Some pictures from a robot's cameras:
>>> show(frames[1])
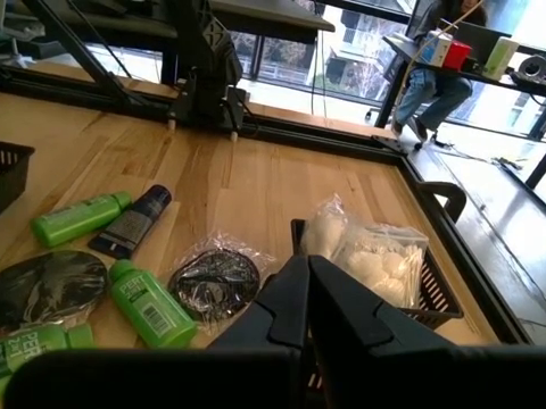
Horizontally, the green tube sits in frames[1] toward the left.
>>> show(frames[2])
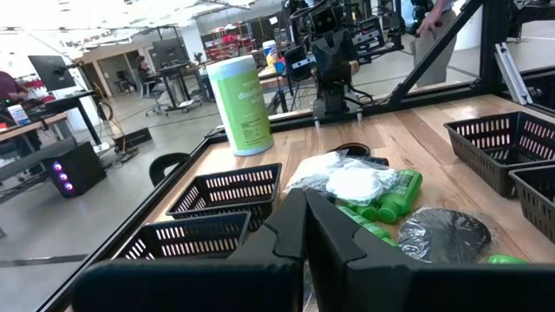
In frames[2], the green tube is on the right.
